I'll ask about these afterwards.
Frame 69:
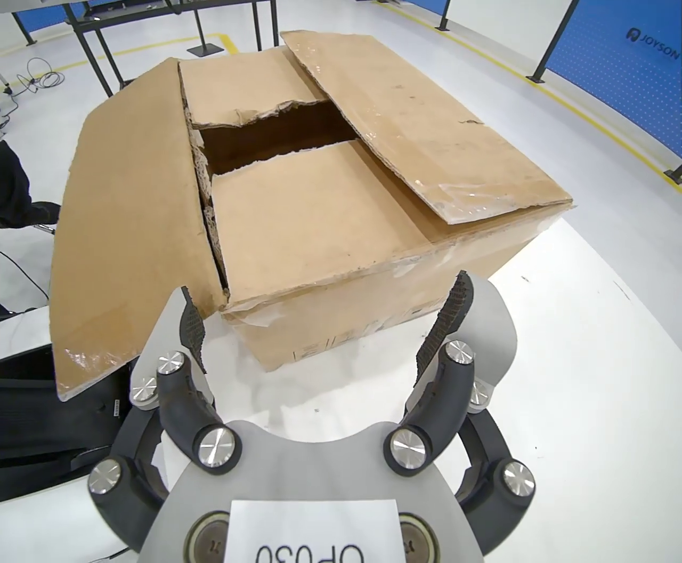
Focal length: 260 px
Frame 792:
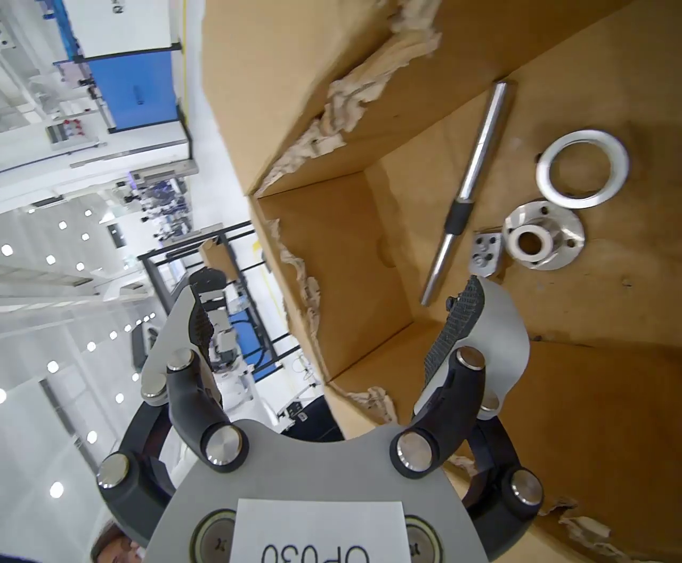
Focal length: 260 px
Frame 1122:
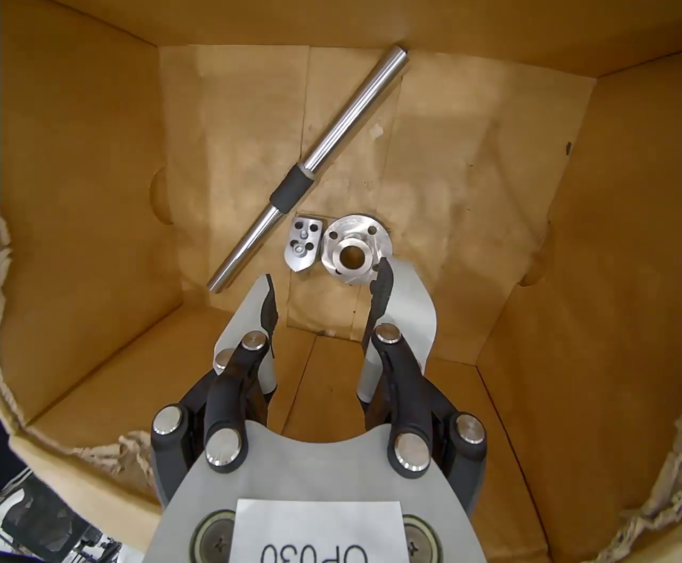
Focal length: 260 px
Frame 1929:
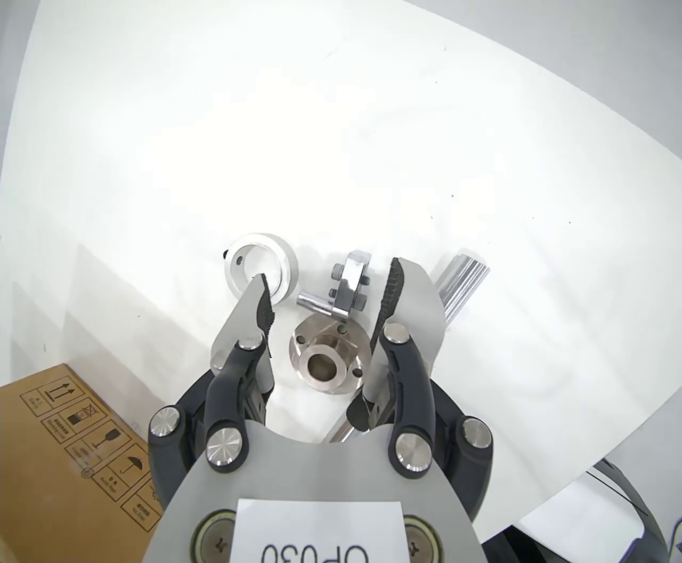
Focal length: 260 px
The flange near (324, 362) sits 15.4 cm from the camera.
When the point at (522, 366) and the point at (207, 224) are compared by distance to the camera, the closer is the point at (522, 366).
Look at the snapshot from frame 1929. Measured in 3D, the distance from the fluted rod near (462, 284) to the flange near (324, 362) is 9.0 cm.
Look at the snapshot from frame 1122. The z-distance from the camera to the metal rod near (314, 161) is 17.3 cm.
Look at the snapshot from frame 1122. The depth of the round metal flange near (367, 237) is 18.7 cm.
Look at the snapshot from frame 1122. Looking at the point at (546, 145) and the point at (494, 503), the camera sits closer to the point at (494, 503).
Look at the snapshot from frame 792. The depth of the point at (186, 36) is 245.4 cm.
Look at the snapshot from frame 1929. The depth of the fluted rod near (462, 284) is 13.3 cm.
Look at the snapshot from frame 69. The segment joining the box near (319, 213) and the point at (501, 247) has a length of 13.7 cm.
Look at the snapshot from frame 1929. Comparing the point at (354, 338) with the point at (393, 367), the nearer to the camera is the point at (393, 367).
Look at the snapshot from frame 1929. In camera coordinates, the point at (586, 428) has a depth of 13.1 cm.
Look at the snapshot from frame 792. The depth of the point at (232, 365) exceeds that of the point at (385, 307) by 6.5 cm.
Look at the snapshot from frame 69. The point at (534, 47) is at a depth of 204.4 cm.
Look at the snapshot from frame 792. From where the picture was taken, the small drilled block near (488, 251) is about 23.2 cm away.
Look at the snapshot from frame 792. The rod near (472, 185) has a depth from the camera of 22.4 cm.
